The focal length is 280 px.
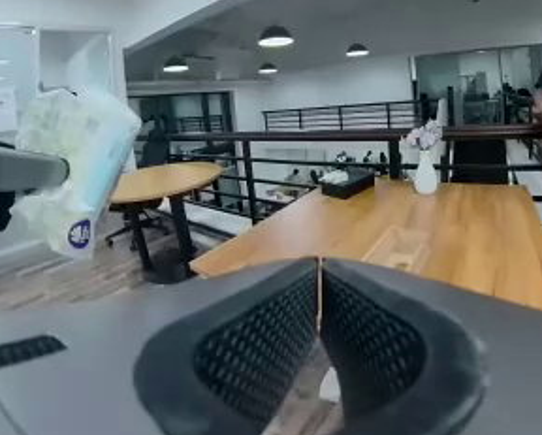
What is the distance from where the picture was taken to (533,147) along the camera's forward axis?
315.2 cm

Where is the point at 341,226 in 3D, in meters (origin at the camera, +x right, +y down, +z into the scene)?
(0.254, 0.041, 1.046)

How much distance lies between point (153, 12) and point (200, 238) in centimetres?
250.3

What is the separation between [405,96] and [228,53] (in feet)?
15.444

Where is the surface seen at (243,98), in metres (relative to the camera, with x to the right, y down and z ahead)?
(-0.912, -3.482, 8.120)

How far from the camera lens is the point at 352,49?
5.551 m

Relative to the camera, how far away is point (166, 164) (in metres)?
2.650

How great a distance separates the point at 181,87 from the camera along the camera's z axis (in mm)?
6459

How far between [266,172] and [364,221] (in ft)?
18.355

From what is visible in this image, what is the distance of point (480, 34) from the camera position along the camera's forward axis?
4.578 meters

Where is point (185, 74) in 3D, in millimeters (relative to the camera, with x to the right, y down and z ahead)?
(-2078, -3125, 5962)

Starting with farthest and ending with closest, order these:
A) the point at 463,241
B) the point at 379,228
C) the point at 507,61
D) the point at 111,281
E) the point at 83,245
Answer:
the point at 507,61
the point at 111,281
the point at 379,228
the point at 463,241
the point at 83,245

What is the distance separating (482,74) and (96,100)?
27.556 feet

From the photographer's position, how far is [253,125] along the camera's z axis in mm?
8449

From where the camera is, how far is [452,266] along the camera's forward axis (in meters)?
0.686

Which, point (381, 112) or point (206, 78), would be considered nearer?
point (206, 78)

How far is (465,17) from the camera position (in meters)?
4.553

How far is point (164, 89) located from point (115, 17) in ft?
11.000

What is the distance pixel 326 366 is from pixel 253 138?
169.8 centimetres

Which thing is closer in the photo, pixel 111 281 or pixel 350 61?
pixel 111 281

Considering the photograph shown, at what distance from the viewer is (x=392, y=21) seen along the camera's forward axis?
551.7 cm

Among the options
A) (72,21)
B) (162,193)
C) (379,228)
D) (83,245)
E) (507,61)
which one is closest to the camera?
(83,245)
